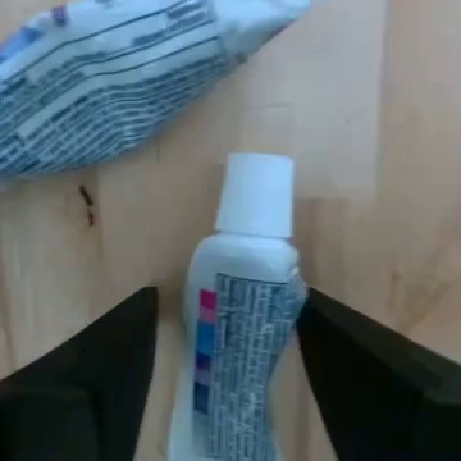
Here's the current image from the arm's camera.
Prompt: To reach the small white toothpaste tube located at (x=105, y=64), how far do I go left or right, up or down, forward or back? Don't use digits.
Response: Three centimetres left; six centimetres up; one centimetre back

